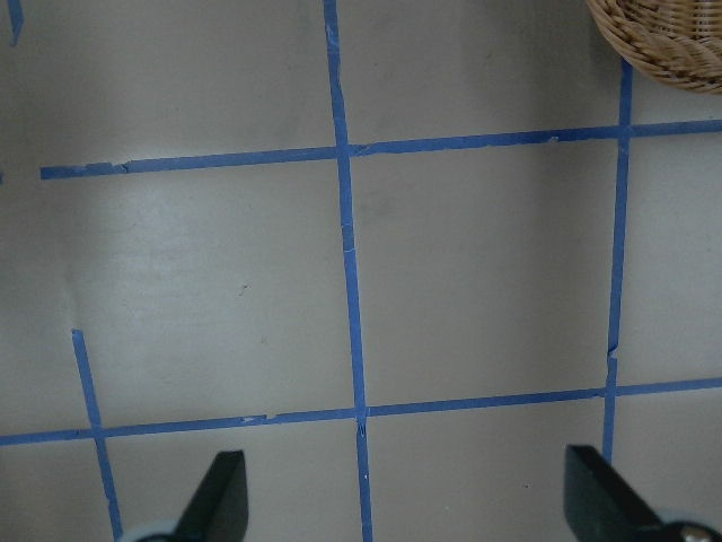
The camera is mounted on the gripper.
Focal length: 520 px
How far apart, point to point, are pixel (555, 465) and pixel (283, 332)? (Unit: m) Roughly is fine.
The distance is about 0.29 meters.
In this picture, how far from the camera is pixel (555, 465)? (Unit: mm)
That's 509 millimeters.
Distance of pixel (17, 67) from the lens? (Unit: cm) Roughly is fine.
Roughly 41 centimeters.
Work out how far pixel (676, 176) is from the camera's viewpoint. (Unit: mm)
Close to 446 millimeters.
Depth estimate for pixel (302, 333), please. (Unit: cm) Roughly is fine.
Its depth is about 47 centimeters.
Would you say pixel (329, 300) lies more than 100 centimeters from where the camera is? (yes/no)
No.
